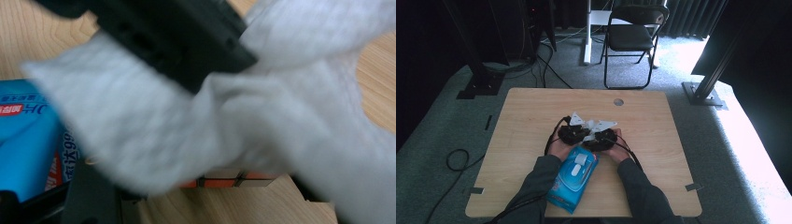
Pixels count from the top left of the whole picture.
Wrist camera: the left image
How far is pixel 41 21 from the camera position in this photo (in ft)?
0.76

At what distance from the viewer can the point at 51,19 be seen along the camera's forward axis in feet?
0.77

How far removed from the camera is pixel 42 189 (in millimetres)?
63

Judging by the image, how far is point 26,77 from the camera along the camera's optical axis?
0.18 meters

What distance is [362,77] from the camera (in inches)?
8.22

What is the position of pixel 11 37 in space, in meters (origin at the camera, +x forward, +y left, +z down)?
(0.211, 0.194, -0.078)

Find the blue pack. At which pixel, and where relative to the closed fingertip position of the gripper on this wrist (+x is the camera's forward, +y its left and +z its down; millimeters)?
(27, 140), offset (-43, 68, 1)

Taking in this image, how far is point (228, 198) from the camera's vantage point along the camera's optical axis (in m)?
0.13

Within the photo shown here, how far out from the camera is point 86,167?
0.07 m

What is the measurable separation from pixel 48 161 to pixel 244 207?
11.2 cm

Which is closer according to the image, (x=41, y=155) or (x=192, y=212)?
(x=41, y=155)

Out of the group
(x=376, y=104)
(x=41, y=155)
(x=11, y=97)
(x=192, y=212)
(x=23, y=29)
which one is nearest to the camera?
(x=41, y=155)

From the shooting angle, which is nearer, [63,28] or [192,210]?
[192,210]

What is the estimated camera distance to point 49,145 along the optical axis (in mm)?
72

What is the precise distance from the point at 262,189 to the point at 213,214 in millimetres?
38

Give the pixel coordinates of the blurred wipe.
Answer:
(243, 121)

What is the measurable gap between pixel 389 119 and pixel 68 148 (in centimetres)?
24.5

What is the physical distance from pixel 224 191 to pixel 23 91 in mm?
125

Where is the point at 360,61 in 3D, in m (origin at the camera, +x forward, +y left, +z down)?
(0.224, -0.181, -0.057)
